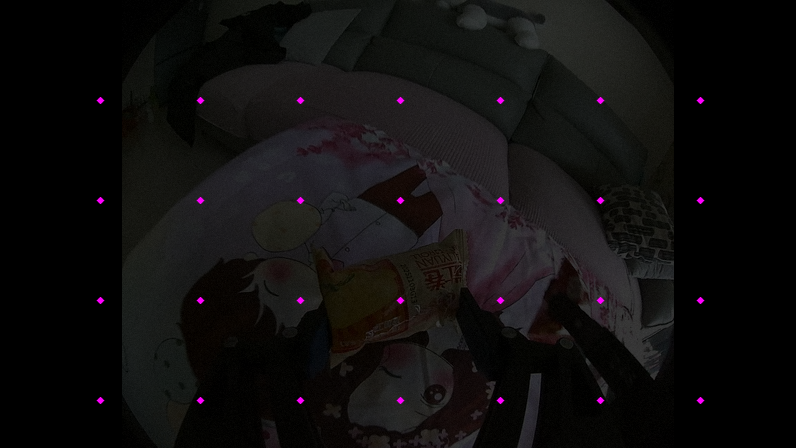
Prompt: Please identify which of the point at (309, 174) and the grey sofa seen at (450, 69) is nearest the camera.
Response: Should be the point at (309, 174).

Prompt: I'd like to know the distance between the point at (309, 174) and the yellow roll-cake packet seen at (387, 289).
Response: Approximately 184 mm.

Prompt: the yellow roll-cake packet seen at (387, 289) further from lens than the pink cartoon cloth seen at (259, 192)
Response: nope

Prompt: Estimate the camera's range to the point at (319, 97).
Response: It's 412 mm away.

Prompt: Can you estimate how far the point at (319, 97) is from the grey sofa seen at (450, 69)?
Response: approx 558 mm

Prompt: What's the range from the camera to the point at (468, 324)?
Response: 89 mm, roughly.

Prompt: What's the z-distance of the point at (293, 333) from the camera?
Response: Looks like 71 mm.

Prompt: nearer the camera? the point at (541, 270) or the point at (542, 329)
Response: Should be the point at (542, 329).

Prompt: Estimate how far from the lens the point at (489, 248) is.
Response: It's about 233 mm away.

